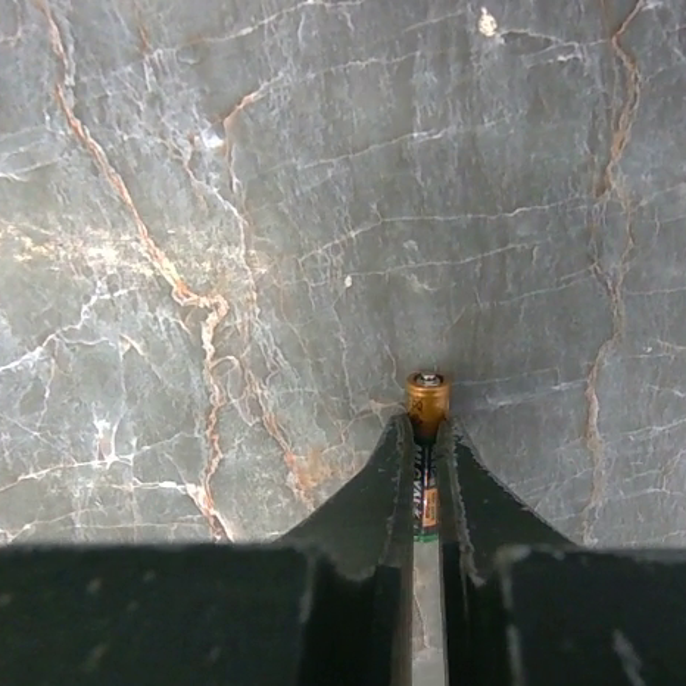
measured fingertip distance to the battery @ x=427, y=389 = 1 cm
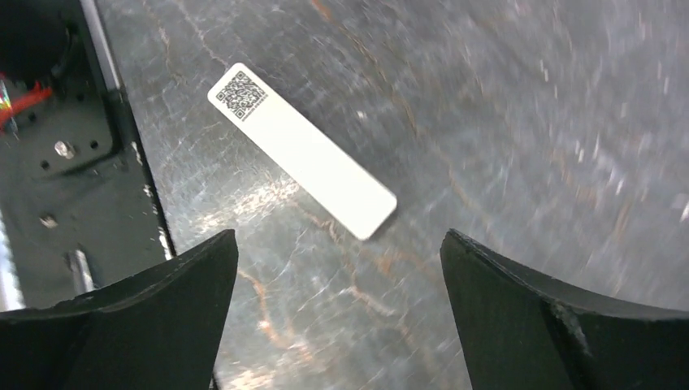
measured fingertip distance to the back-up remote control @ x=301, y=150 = 10 cm
